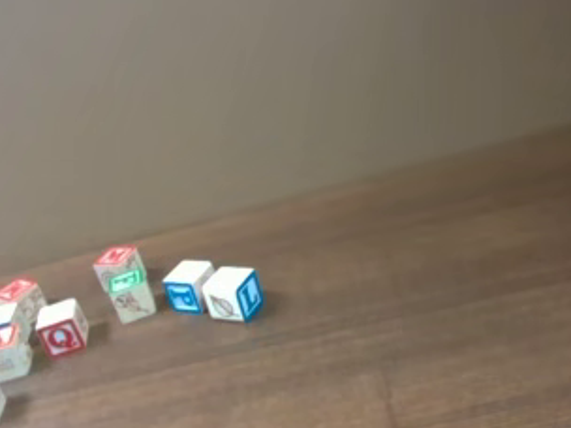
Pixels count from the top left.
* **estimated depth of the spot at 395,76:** 592 mm
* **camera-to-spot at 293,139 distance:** 610 mm
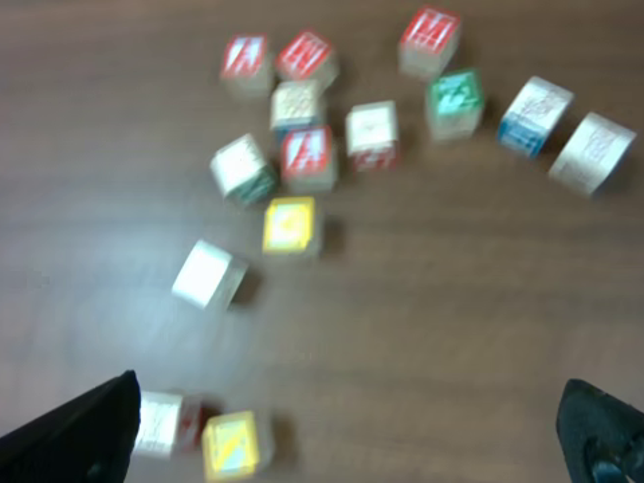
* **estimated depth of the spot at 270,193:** 326 mm
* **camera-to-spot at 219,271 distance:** 286 mm
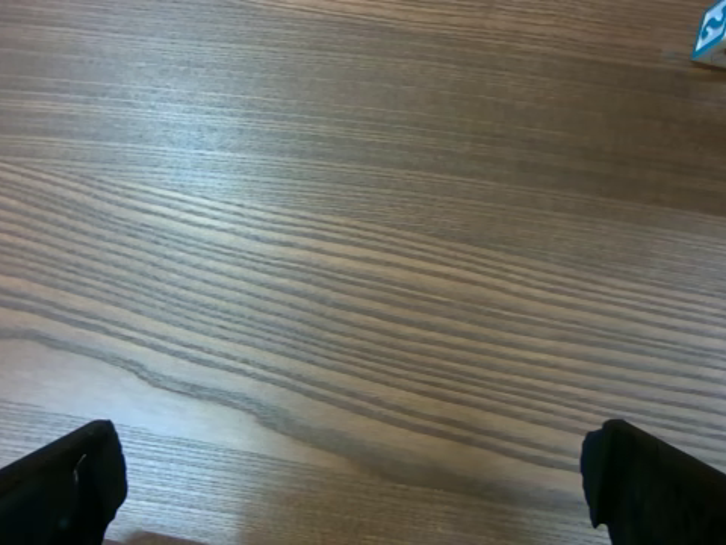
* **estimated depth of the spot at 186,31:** 302 mm
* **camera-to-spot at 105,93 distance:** 306 mm
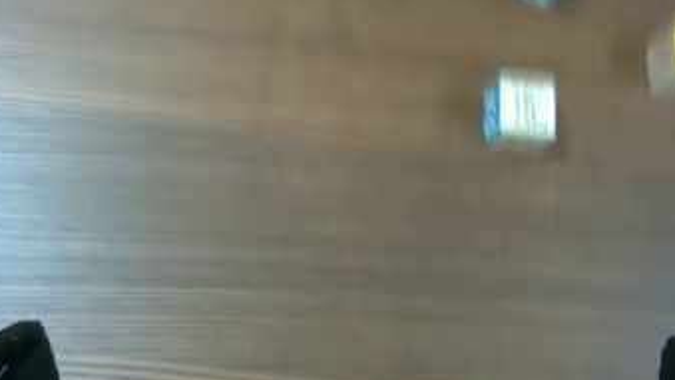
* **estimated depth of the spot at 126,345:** 322 mm
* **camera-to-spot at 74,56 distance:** 347 mm
